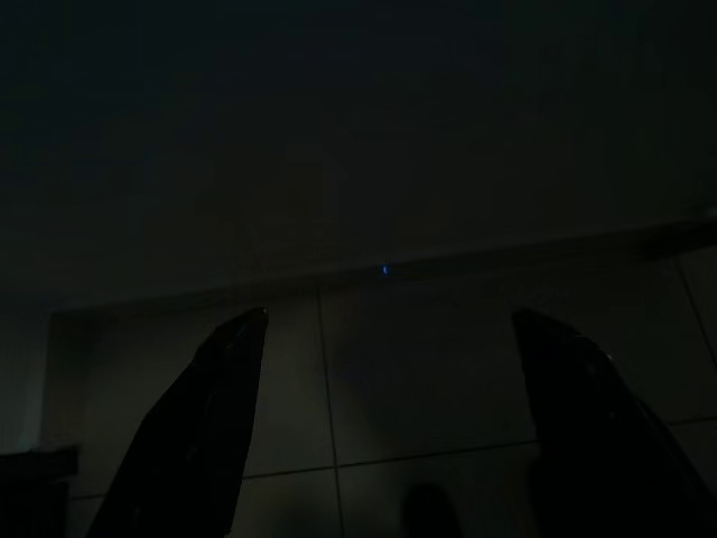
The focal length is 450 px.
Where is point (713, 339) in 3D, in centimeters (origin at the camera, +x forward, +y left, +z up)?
(70.0, -56.5, -10.7)

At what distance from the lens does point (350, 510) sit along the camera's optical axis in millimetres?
628

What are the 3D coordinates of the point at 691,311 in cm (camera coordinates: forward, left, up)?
(74.5, -56.4, -6.7)

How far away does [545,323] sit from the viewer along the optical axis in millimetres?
96

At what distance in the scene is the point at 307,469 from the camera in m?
0.65

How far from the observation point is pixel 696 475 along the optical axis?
63 millimetres

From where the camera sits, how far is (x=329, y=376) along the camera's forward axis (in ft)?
2.23

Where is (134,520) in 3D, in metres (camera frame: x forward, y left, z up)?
(0.061, 0.030, -0.034)

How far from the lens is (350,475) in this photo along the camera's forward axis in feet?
2.10

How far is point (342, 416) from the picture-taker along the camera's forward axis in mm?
660

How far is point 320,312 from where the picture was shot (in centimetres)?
71.2

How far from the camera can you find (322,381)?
690mm
